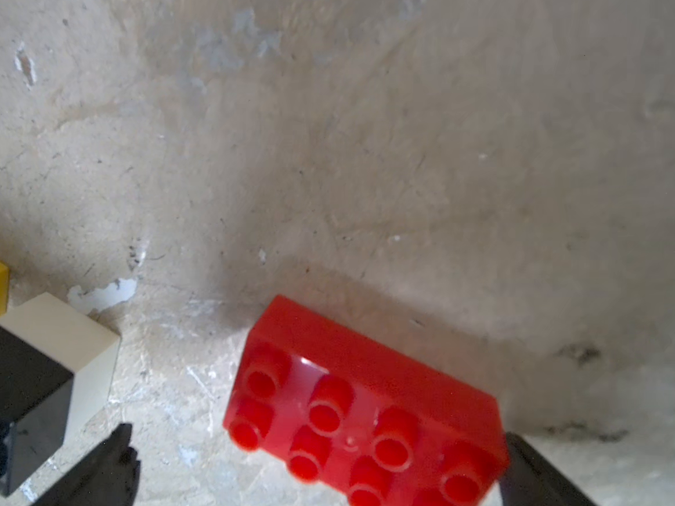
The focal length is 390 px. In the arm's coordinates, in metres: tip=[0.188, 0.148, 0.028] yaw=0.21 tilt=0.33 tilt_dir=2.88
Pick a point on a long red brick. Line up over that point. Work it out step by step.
Long red brick: pixel (362, 422)
Where the gripper would land: (311, 456)
Gap right in the picture ≈ 0.011 m
Gap up in the picture ≈ 0.010 m
Picture right, in the arm's axes = (cos(yaw), sin(yaw)) = (cos(0.21), sin(0.21)) = (0.978, 0.208)
Picture up, in the arm's axes = (-sin(yaw), cos(yaw)) = (-0.208, 0.978)
Move = gap right × picture right + gap up × picture up = 0.011 × (0.978, 0.208) + 0.010 × (-0.208, 0.978) = (0.009, 0.012) m
Goal = tip + move = (0.188, 0.148) + (0.009, 0.012) = (0.197, 0.160) m
Length of the move = √(0.009² + 0.012²) = 0.015 m
Lined up before the move (within 0.02 m)? 0.015 < 0.02, so yes
